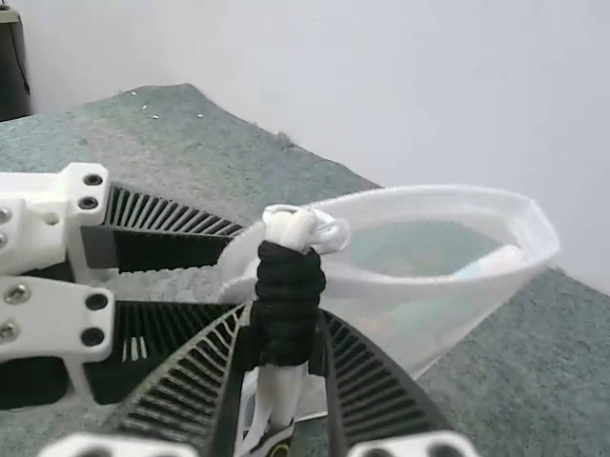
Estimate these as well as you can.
Q: Tell me the distance from the viewpoint to point (98,158). No need to be exact. Spell it out.
A: forty-nine centimetres
Q: Tell me the distance from the viewpoint to point (328,100). No need to be exact. Spell it out.
A: fifty-seven centimetres
Q: Tell me the distance from the viewpoint to point (212,253). No need to be exact. Spell it out.
A: seventeen centimetres
